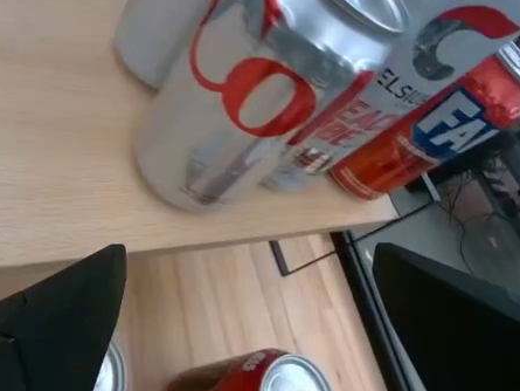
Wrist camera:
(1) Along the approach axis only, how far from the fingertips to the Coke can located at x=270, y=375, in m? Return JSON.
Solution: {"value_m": 0.061}
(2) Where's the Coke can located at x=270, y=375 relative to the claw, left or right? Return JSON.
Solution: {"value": "right"}
